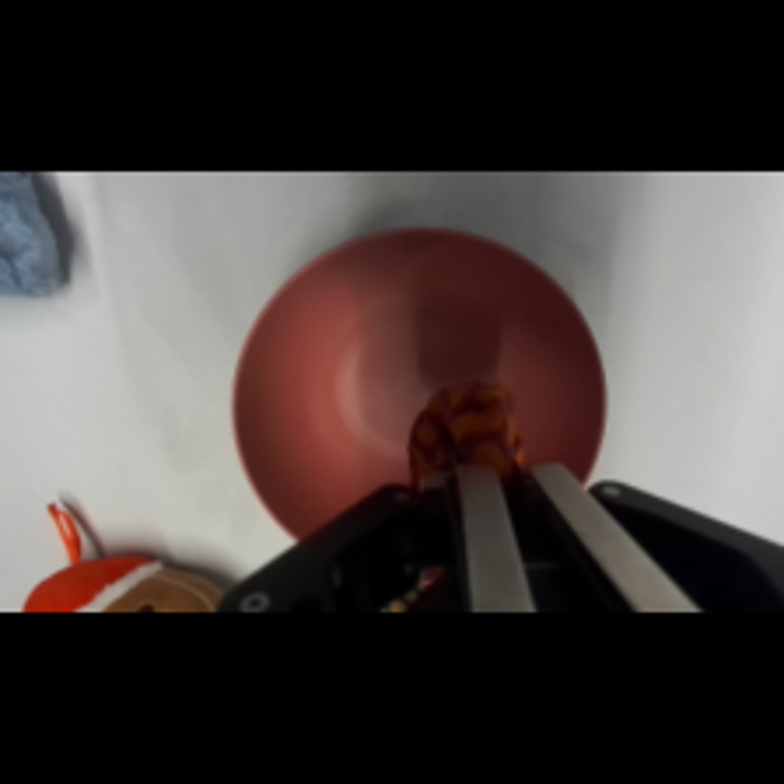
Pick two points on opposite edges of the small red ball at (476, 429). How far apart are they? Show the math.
Physical span ≈ 3.6 cm
Opposite edges: (409, 437), (514, 425)
Apparent span = √((514 - 409)² + (437 - 425)²) = 106 px
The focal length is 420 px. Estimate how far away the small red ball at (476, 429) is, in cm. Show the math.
Depth = focal length × physical span / apparent span = 420 × 3.6 / 106 = 14.3 cm
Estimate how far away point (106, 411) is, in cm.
25.8
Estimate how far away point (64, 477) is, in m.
0.270
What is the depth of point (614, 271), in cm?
23.2
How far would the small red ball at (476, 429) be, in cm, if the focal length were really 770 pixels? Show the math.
Depth = focal length × physical span / apparent span = 770 × 3.6 / 106 = 26.2 cm
